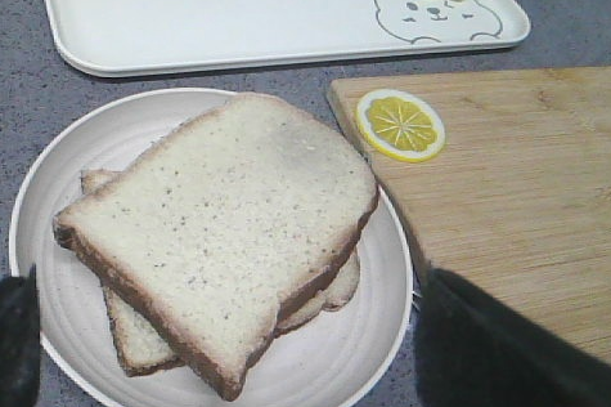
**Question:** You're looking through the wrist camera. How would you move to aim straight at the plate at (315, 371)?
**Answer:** Right by 4.5 centimetres, then down by 12.5 centimetres.

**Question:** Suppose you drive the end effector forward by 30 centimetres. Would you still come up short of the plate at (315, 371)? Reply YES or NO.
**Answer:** NO.

